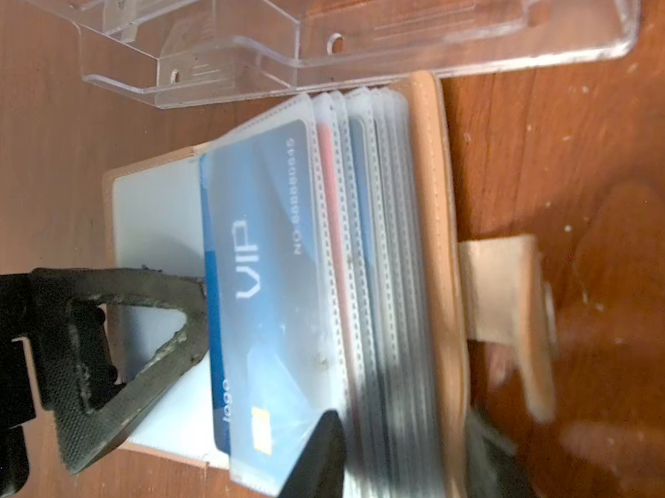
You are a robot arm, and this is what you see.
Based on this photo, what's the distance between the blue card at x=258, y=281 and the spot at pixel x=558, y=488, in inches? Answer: 3.1 inches or so.
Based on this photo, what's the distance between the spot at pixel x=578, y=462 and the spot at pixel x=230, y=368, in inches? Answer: 3.2 inches or so.
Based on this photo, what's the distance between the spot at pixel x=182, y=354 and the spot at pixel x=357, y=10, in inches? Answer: 4.9 inches or so.
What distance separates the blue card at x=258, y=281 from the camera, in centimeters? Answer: Maybe 10.7 centimeters.
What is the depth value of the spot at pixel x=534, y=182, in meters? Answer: Estimated at 0.085 meters.
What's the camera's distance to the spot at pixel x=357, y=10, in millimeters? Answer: It's roughly 116 millimeters from the lens.
